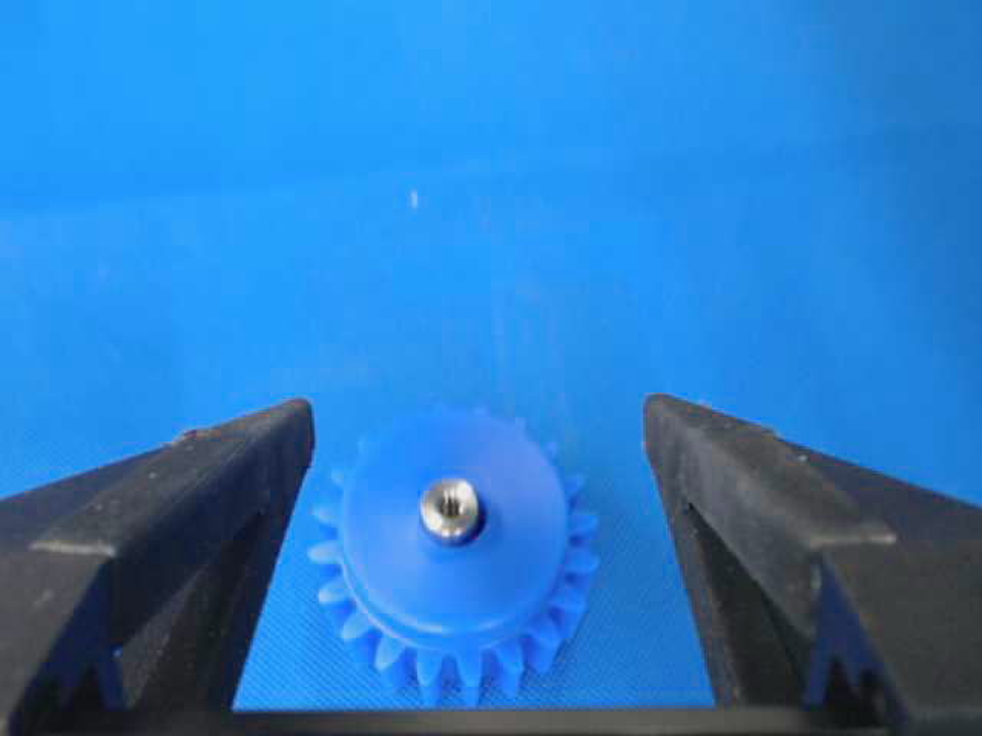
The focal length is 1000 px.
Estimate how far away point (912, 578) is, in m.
0.083
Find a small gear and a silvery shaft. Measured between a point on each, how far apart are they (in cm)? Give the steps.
Small gear: pixel (454, 577), depth ≈ 20.2 cm
Silvery shaft: pixel (448, 511), depth ≈ 20.4 cm
Difference across the image ≈ 1.3 cm
Depth difference = 20.4 − 20.2 = 0.2 cm
Distance = √(difference across the image² + depth difference²) = √(1.3² + 0.2²) = 1.3 cm
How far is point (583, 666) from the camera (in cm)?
23.8
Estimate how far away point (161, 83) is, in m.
0.319
